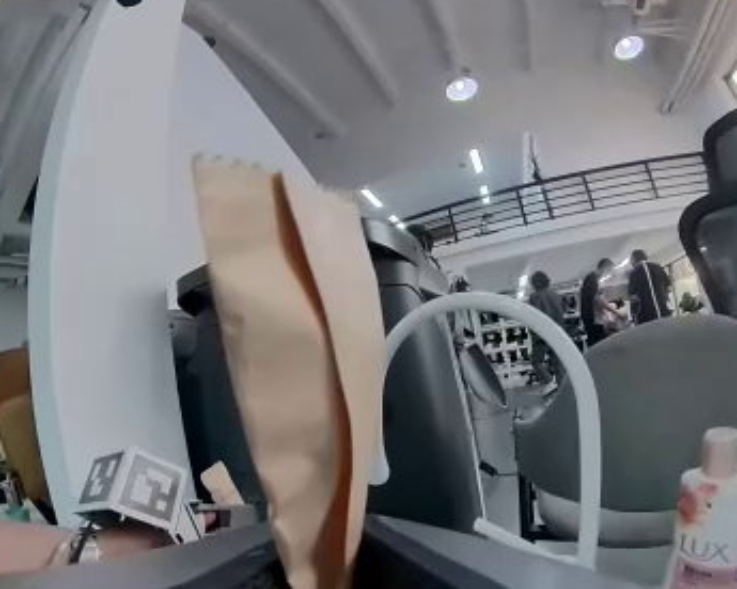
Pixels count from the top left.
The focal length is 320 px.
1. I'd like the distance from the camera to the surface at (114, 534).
Approximately 0.184m.
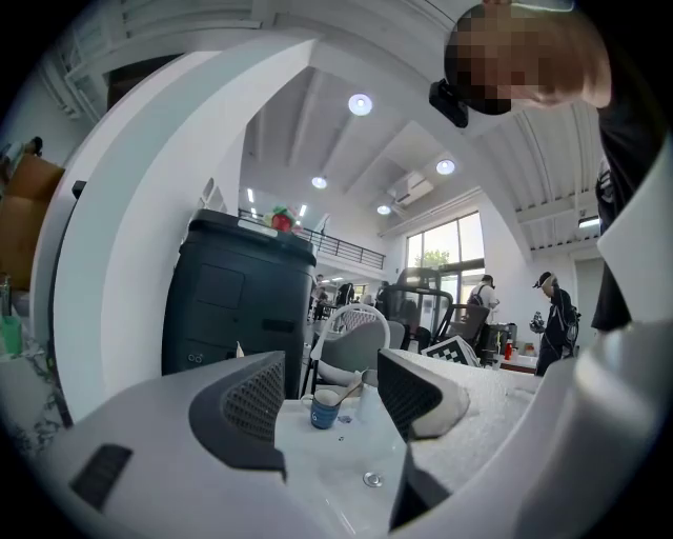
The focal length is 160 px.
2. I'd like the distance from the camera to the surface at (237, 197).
Approximately 2.621m.
